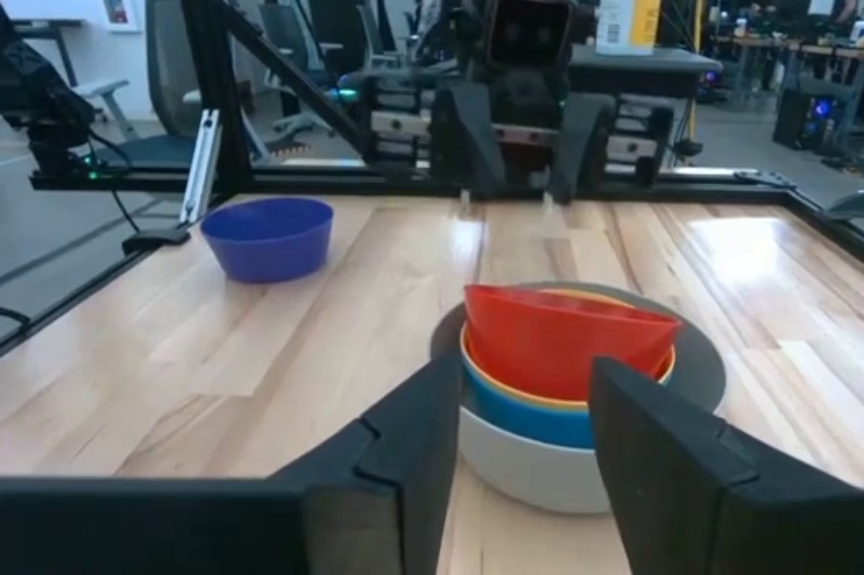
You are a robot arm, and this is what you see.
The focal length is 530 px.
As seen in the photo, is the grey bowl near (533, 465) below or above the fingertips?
below
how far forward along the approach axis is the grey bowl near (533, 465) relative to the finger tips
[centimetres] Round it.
10 cm
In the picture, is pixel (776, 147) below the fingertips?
no
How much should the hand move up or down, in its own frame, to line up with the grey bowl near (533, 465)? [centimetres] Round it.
11 cm down
